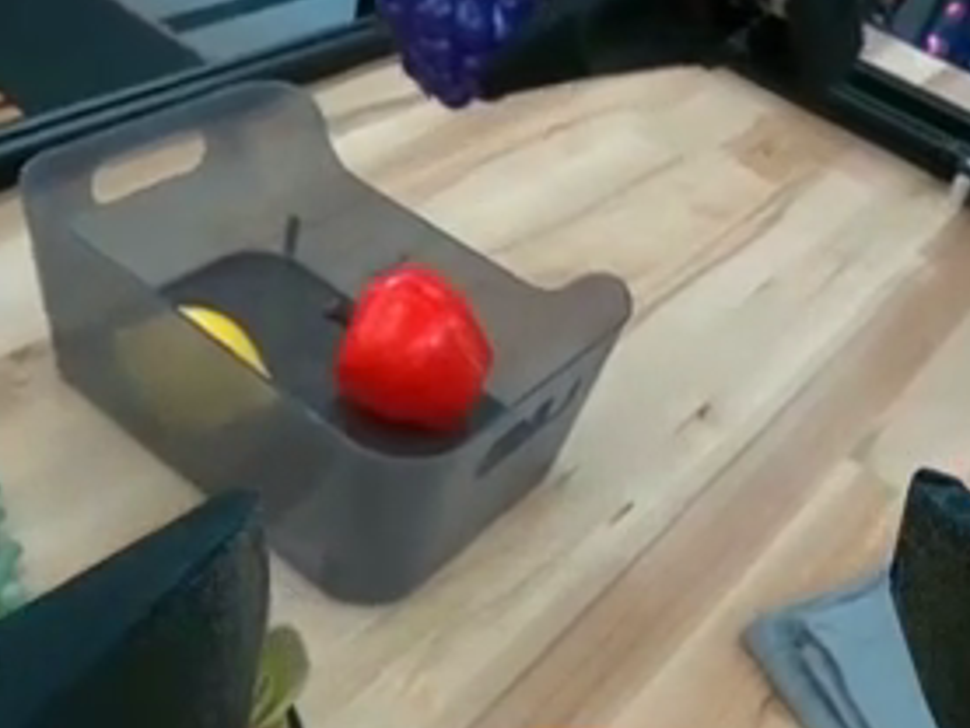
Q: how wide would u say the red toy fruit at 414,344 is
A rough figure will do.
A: 57 millimeters
